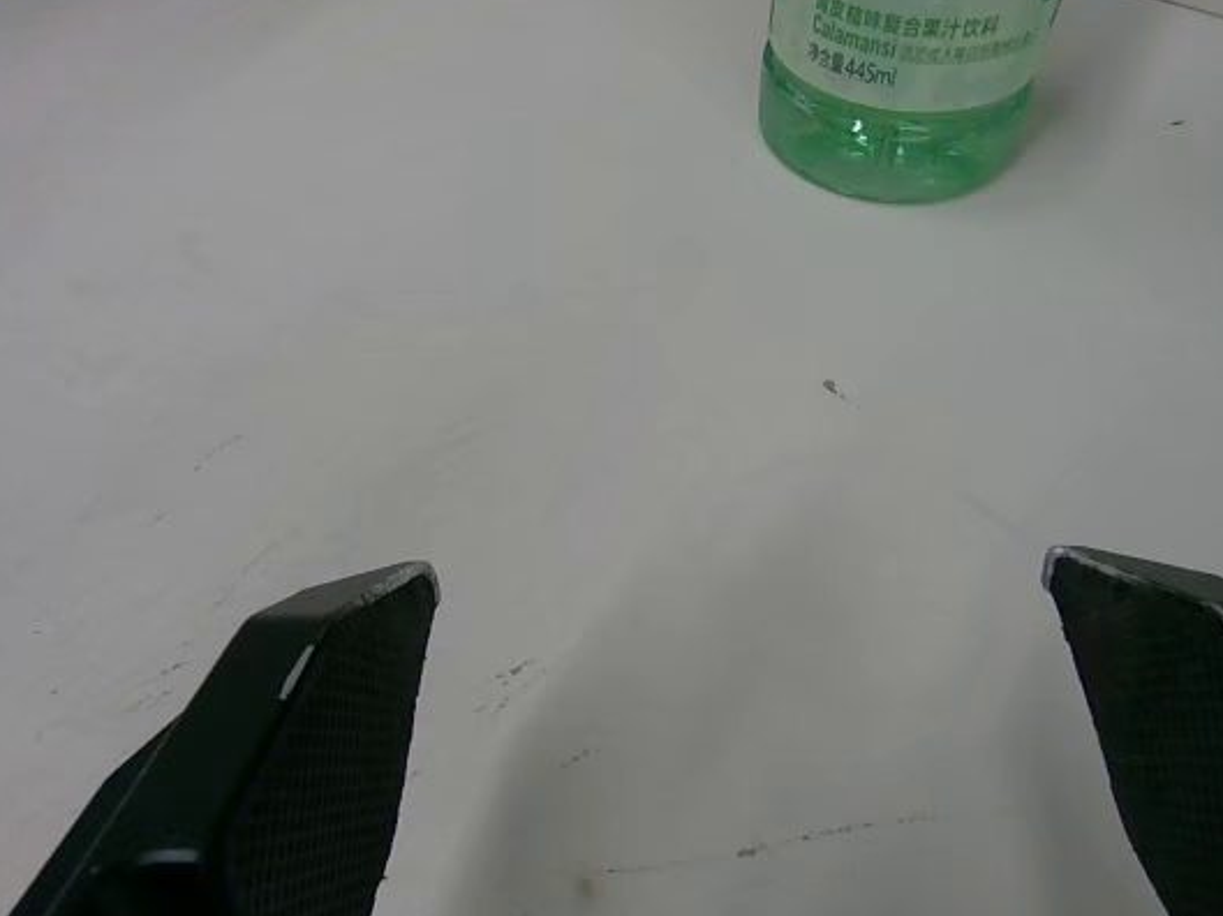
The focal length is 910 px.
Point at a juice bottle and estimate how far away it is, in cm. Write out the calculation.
Location: (907, 77)
Opposite edges: (759, 87), (1032, 87)
Size in the image = 1032 - 759 = 273 px
Actual size ≈ 6.0 cm
Distance from the camera = focal length * actual size / size in the image = 910 * 6.0 / 273 = 20.0 cm
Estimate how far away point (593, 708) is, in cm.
13.3
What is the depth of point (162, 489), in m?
0.155
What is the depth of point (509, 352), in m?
0.172
